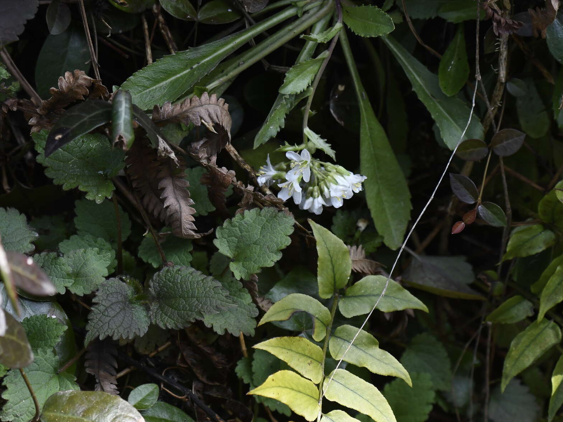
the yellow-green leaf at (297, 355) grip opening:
1.8 centimeters
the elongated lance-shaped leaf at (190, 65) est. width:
2.0 centimeters
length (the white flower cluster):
6.3 centimeters
